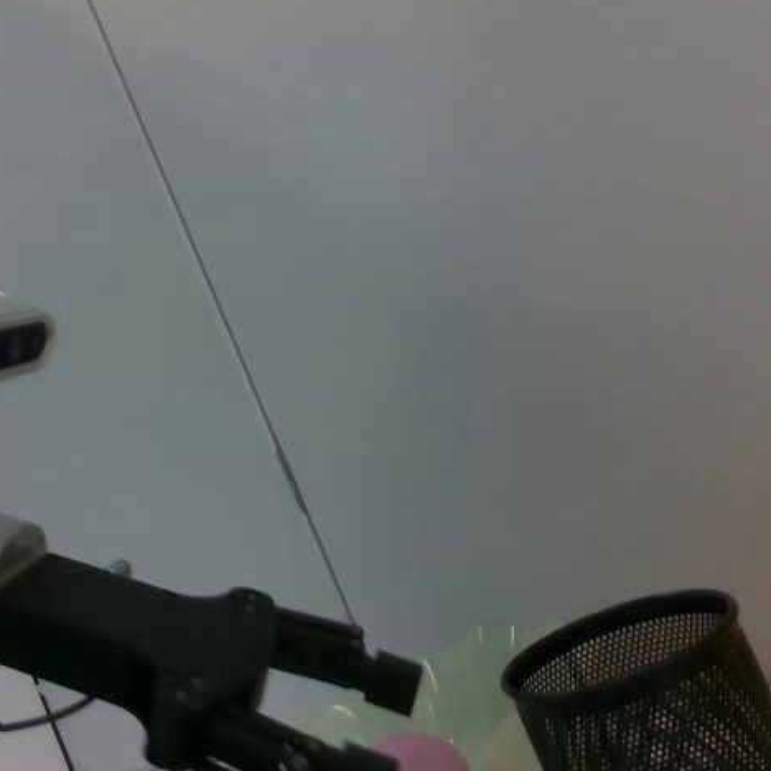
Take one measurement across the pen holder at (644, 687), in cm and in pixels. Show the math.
Real size: about 8.4 cm
Edges: (501, 680), (765, 680)
Apparent size = 765 - 501 = 264 px
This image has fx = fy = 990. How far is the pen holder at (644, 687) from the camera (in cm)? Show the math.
Distance from the camera = focal length * real size / apparent size = 990 * 8.4 / 264 = 31.5 cm
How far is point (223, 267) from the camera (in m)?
0.679
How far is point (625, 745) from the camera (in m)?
0.307
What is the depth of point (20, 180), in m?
0.794
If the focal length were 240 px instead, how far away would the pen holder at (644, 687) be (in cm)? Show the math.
Distance from the camera = focal length * real size / apparent size = 240 * 8.4 / 264 = 7.6 cm
